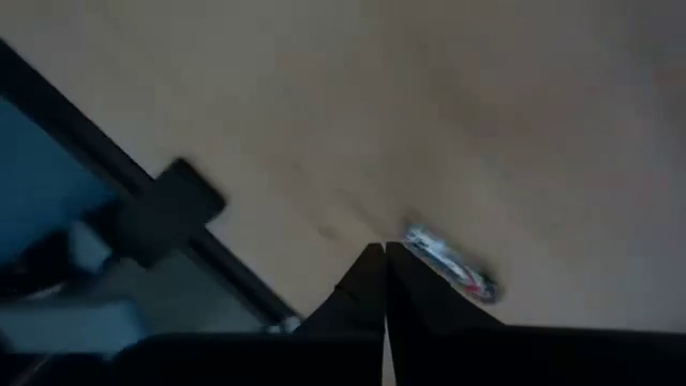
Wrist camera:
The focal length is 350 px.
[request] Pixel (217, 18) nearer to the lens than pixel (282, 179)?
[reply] yes
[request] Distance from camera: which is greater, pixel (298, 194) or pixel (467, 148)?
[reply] pixel (298, 194)
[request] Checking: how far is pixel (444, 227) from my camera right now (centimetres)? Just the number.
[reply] 12.7
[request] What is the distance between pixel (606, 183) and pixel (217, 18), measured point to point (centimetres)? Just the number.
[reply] 12.9
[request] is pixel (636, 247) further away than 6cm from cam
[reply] yes
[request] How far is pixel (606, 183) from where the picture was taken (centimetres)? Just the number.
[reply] 10.8
